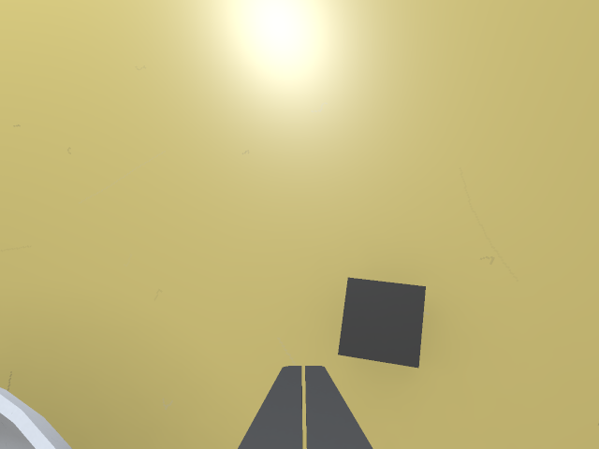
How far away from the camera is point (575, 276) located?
0.114m

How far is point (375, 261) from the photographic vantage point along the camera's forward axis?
127mm

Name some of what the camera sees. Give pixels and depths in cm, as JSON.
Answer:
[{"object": "cube", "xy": [383, 322], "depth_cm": 10.5}]

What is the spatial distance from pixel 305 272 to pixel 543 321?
0.203 feet

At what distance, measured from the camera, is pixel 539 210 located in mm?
121

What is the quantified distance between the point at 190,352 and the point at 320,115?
3.22 inches

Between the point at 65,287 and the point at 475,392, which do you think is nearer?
the point at 475,392

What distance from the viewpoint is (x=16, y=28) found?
0.191 m

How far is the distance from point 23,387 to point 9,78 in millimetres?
121

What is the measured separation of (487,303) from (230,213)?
7.7 cm

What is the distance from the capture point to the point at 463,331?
117 millimetres

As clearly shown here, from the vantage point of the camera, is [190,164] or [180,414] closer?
[180,414]

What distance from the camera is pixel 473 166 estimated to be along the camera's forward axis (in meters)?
0.128

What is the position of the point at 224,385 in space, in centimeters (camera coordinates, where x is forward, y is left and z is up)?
(12.8, 2.1, -4.5)

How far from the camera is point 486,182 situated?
12.6cm

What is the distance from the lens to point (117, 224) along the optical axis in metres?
0.151

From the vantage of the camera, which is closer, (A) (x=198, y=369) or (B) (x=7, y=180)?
(A) (x=198, y=369)

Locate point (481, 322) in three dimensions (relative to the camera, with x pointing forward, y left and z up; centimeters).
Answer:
(11.6, -4.6, -2.5)
